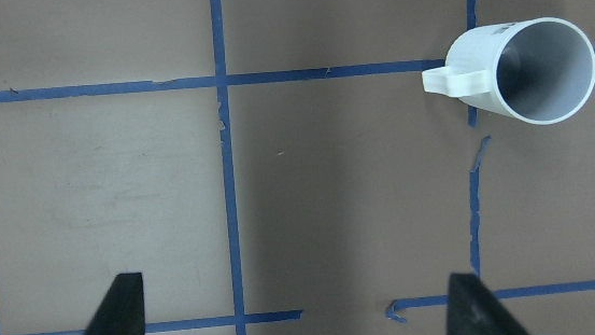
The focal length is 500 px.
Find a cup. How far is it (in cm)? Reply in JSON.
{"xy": [526, 71], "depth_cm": 46.6}
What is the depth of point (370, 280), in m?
0.501
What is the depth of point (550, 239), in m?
0.504
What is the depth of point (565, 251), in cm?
50.6
